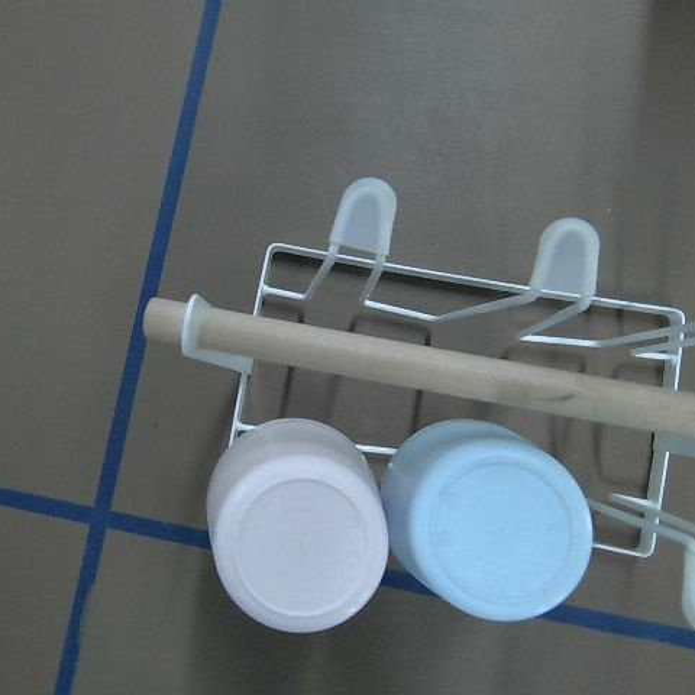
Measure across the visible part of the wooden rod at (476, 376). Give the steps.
Actual span ~ 1.3 cm
Endpoints: (472, 398), (480, 357)
Apparent span = sqrt((480 - 472)**2 + (398 - 357)**2) = 42 px
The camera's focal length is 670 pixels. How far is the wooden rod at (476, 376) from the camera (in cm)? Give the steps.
Depth = focal length * actual span / apparent span = 670 * 1.3 / 42 = 20.7 cm
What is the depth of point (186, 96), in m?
0.401
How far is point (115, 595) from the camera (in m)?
0.374
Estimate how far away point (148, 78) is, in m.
0.404
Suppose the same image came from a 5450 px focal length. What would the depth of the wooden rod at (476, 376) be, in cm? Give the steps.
Depth = focal length * actual span / apparent span = 5450 * 1.3 / 42 = 168.7 cm
